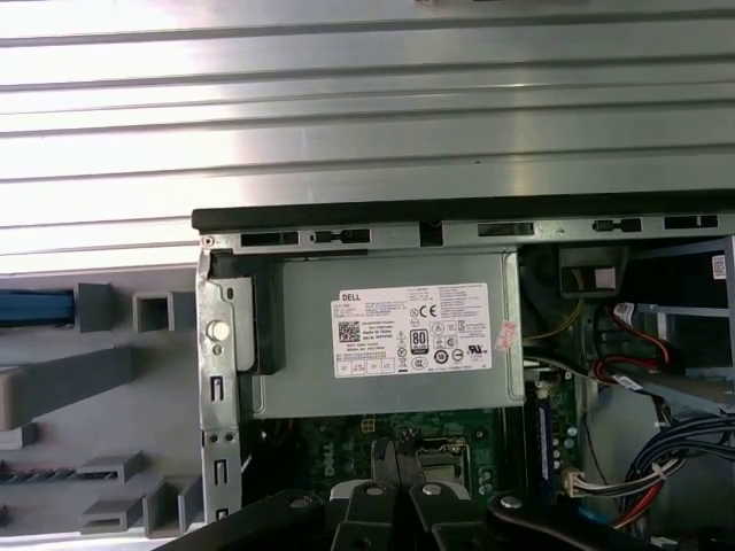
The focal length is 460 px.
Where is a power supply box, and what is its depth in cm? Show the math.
Position in the image: (389, 339)
Edge pixels: (283, 338), (500, 328)
Size in pixels = sqrt((500 - 283)**2 + (338 - 328)**2) = 217 px
Physical size ~ 10.7 cm
Distance = focal length * physical size / size in pixels = 460 * 10.7 / 217 = 22.7 cm
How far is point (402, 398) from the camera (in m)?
0.221
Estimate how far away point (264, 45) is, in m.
0.383
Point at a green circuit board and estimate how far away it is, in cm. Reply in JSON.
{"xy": [311, 442], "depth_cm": 35.8}
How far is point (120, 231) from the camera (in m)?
0.377
